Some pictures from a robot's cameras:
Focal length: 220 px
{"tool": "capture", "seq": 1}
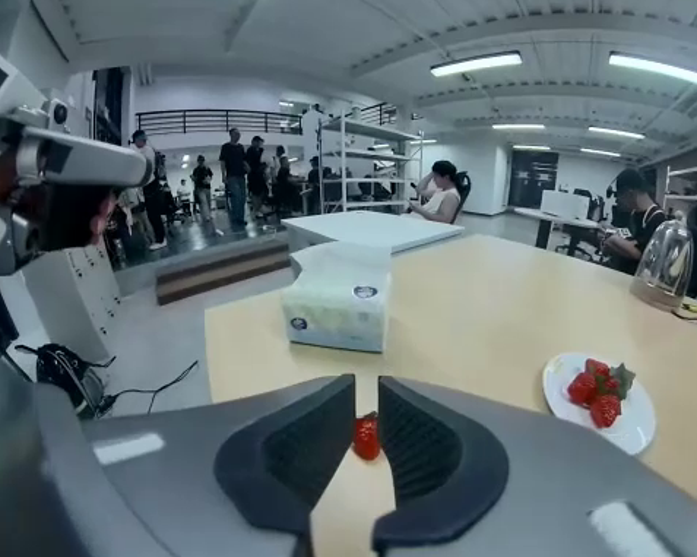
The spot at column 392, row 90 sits 3.30 m from the camera.
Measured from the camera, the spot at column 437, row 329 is 0.30 m away.
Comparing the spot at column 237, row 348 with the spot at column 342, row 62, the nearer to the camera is the spot at column 237, row 348.
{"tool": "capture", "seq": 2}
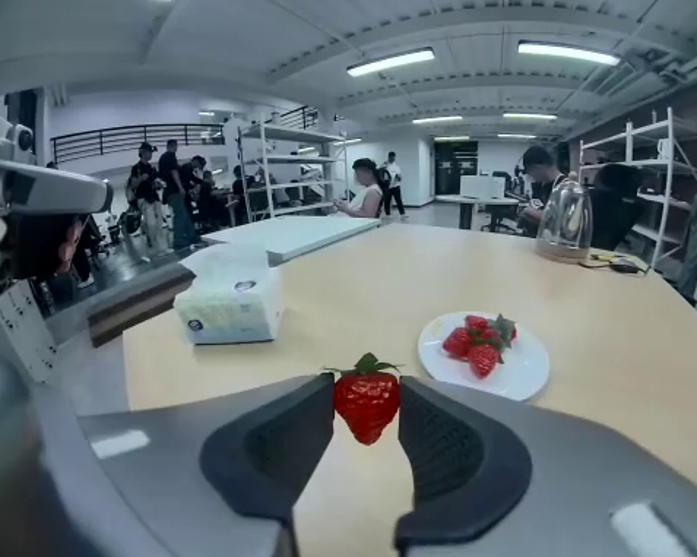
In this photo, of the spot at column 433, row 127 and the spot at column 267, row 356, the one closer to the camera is the spot at column 267, row 356.
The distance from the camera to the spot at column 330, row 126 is 3.99 m.
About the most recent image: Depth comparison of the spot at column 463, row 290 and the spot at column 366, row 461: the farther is the spot at column 463, row 290.
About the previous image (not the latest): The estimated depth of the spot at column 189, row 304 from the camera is 1.90 m.
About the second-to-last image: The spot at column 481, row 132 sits 4.16 m from the camera.
